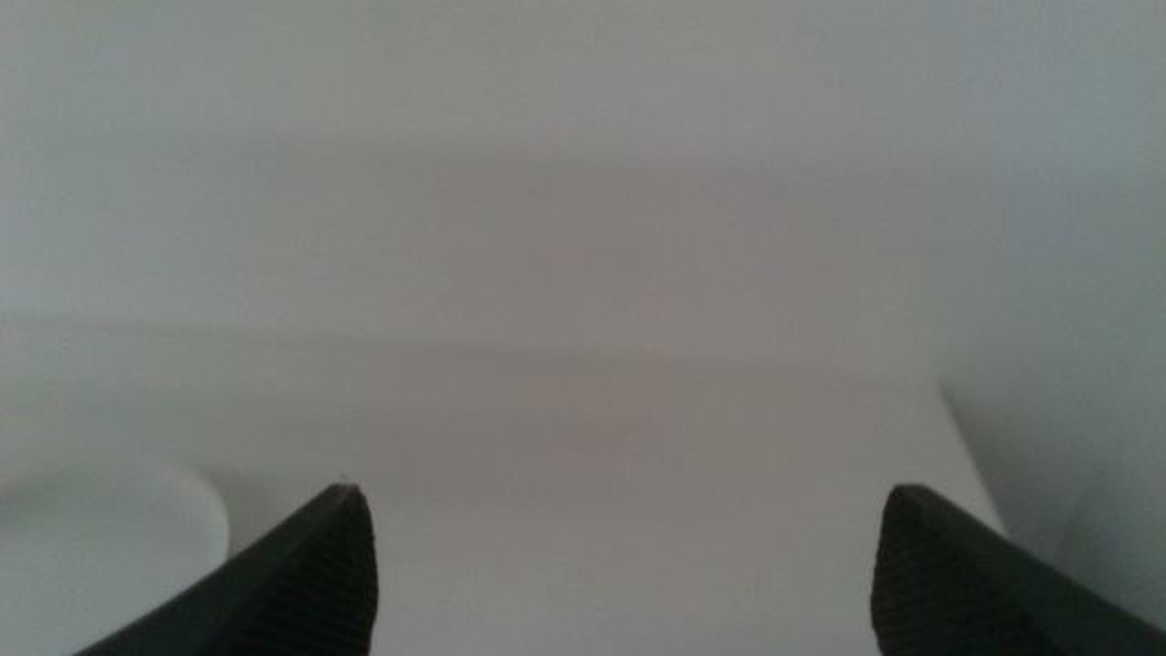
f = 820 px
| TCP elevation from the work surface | 11 inches. |
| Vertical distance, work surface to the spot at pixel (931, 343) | 1 inch. |
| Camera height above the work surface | 14 inches. |
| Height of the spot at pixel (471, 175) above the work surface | 5 inches. |
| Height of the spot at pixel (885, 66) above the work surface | 9 inches. |
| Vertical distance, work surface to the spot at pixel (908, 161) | 6 inches. |
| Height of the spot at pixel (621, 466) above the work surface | 0 inches. |
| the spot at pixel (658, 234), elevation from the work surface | 4 inches. |
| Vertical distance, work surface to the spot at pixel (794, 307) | 2 inches. |
